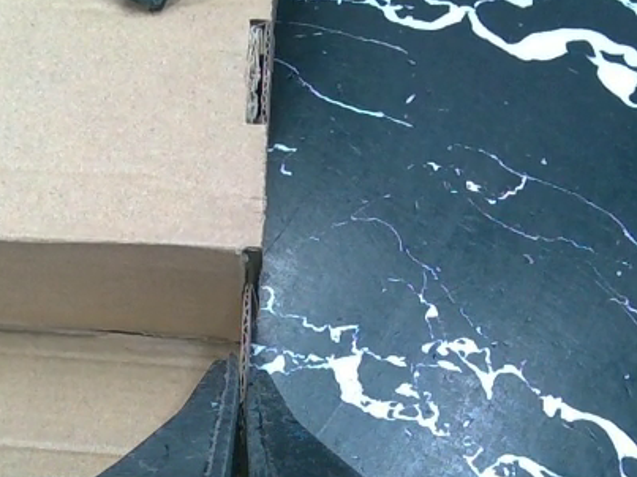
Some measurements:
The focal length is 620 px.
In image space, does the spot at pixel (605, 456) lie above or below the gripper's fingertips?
Below
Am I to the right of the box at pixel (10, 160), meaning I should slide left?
Yes
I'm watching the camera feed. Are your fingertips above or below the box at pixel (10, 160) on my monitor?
Below
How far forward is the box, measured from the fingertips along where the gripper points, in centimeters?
2.7 centimetres
